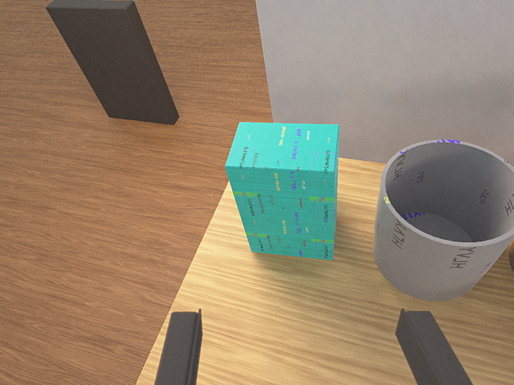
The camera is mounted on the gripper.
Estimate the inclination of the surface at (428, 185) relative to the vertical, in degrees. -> 2°.
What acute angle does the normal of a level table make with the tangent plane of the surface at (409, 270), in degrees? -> 2°.
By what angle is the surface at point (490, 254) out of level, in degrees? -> 90°.
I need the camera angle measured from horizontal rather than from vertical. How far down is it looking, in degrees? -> 51°.
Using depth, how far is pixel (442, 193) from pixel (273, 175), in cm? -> 17 centimeters.
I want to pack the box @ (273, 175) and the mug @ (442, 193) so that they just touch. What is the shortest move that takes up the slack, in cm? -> 3 centimeters.
